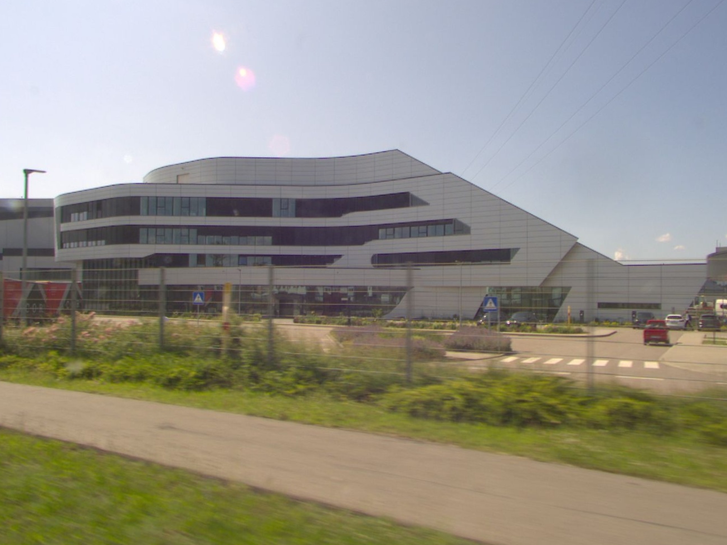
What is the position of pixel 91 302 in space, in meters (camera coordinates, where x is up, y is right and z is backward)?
(-0.59, -5.67, -11.23)

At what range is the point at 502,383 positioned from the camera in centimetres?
731

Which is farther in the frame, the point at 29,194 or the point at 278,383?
the point at 29,194

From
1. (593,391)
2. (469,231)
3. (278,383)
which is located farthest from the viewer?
(469,231)

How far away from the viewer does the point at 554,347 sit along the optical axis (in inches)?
1319

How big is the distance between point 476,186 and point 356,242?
18.9m

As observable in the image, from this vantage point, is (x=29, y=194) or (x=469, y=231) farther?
(x=469, y=231)

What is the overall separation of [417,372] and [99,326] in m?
7.95

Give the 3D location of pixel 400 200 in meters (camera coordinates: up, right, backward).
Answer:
(9.55, 5.13, -76.20)

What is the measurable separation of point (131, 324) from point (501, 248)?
198 ft

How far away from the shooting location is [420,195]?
74.6 meters

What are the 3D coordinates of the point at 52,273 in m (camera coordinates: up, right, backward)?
(-0.01, -6.82, -11.82)

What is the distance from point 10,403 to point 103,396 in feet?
4.10

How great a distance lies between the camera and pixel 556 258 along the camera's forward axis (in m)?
64.5

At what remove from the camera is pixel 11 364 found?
11.4 meters

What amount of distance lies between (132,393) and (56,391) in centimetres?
134

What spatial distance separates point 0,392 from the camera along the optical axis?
842 centimetres

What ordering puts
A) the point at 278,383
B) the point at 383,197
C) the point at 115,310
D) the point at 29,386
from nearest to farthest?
the point at 278,383 → the point at 29,386 → the point at 115,310 → the point at 383,197

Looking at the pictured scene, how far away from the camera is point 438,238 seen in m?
72.8

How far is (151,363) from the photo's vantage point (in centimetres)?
961

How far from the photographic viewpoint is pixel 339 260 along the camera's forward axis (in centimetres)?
7995

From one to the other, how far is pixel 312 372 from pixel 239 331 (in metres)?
2.30

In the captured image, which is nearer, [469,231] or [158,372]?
[158,372]
